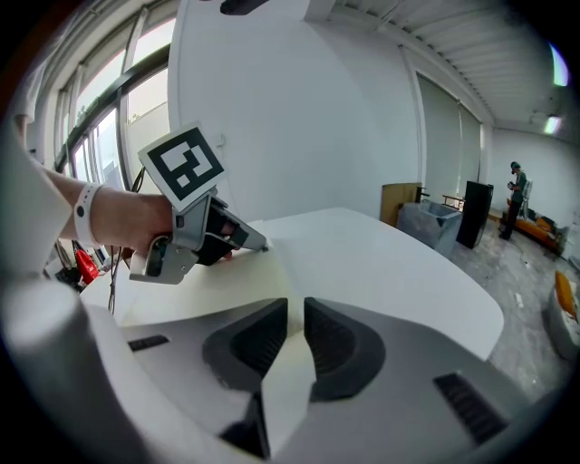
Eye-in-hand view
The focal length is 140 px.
camera-to-surface at (172, 178) distance	8.8 cm
the surface at (202, 134) distance from the surface at (413, 182)	181.2 cm
camera range to the surface at (413, 182)	116.8 cm
camera-nearest of the surface at (236, 173) and the surface at (374, 203)	the surface at (236, 173)
